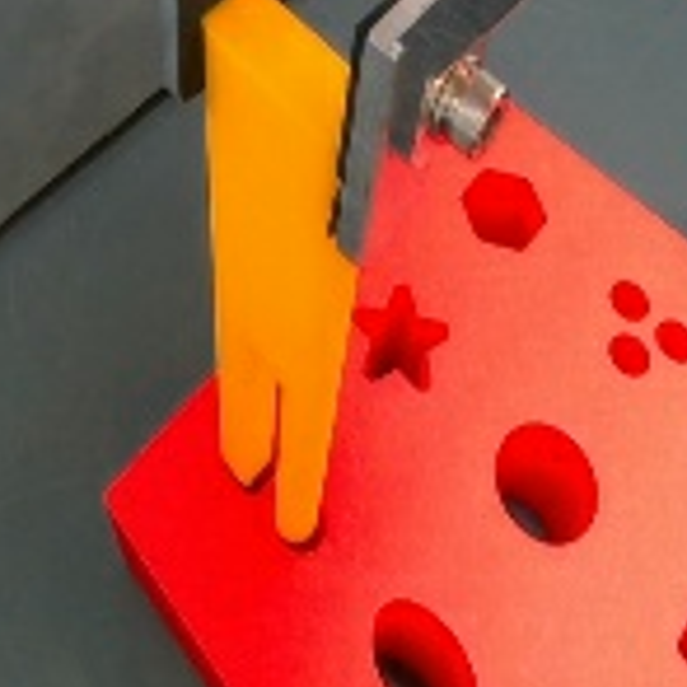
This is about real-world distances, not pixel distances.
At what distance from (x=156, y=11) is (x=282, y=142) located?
287 millimetres

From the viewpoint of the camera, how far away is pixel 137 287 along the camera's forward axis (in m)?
0.35

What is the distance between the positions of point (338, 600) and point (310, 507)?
29 millimetres

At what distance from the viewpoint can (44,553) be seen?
0.30m

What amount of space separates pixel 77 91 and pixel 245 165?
0.839 feet

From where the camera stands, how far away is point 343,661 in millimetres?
243

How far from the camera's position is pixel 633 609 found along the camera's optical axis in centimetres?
25.9

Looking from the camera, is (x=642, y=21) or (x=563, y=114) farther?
(x=642, y=21)

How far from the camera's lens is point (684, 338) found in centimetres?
31.0

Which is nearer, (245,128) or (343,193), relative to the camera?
(343,193)

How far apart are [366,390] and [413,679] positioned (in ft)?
0.27

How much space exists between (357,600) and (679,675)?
102 millimetres

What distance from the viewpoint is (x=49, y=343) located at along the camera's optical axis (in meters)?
0.34

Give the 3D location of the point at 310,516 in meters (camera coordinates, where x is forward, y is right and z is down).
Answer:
(0.243, -0.011, 0.042)

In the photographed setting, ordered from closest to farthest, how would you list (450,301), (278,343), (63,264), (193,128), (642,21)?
1. (278,343)
2. (450,301)
3. (63,264)
4. (193,128)
5. (642,21)

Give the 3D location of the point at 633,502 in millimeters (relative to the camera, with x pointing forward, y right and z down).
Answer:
(275, 100, 41)

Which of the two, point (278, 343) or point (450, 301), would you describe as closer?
point (278, 343)

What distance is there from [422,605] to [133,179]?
0.23 meters

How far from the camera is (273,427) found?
0.777ft

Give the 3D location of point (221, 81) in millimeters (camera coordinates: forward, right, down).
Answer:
(152, -26, -42)

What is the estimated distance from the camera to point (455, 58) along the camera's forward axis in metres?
0.11

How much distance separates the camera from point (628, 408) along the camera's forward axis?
0.29 metres

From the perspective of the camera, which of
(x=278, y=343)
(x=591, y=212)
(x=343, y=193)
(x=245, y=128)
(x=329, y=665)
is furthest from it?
(x=591, y=212)
